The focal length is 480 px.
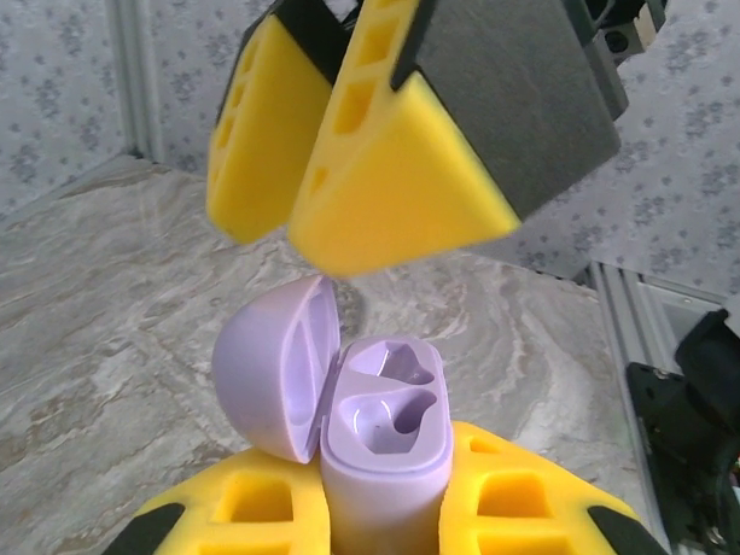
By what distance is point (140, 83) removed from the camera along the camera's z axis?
27.79 inches

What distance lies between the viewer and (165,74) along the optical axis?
70.6cm

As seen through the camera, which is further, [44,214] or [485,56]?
[44,214]

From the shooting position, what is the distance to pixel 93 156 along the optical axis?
27.30 inches

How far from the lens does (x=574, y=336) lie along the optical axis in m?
0.559

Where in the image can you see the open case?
(389, 451)

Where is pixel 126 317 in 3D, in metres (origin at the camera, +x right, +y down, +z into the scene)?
(-0.237, 0.039, 0.461)

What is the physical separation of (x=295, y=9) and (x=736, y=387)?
0.406 meters

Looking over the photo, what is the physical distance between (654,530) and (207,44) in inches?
30.04

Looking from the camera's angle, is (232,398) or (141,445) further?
(141,445)

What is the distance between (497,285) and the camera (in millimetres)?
612

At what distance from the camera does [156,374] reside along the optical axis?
0.416 meters

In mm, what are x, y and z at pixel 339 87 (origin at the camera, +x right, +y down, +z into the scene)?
(-6, -36, 90)

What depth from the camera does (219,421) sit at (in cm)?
39.1

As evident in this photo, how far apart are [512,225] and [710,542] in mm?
435

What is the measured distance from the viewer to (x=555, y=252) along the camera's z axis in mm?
714

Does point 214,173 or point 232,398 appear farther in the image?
point 214,173

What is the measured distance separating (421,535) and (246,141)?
109 millimetres
